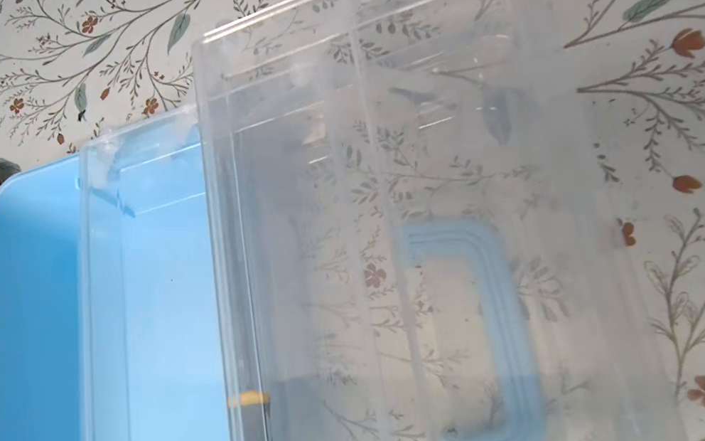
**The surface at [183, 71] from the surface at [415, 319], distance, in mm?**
Approximately 245mm.

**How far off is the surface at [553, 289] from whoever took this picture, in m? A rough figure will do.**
I'd estimate 0.26m.

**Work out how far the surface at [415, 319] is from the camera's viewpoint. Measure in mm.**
It's about 272mm away.

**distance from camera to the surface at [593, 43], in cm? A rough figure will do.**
That's 30cm.

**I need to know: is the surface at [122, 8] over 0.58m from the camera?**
no

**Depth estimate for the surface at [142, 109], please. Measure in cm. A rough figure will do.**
Close to 36cm.

